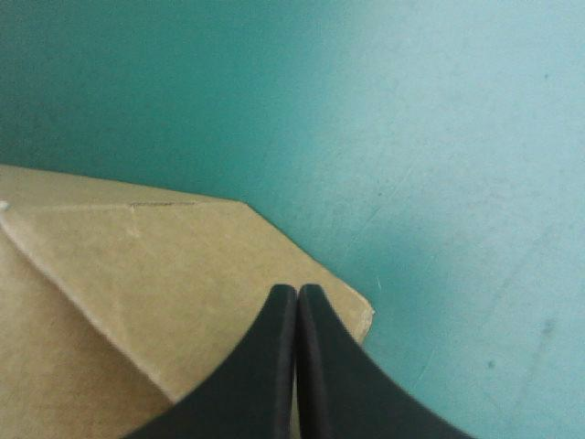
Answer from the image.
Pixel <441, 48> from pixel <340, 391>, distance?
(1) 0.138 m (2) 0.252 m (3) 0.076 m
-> (2)
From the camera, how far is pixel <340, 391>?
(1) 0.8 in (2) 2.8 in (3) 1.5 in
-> (2)
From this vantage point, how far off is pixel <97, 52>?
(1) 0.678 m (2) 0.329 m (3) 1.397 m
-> (2)
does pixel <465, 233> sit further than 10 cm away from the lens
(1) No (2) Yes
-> (2)
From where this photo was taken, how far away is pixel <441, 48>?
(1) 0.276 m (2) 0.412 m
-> (1)
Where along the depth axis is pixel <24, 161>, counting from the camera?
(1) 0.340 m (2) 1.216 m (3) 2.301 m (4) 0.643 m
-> (1)
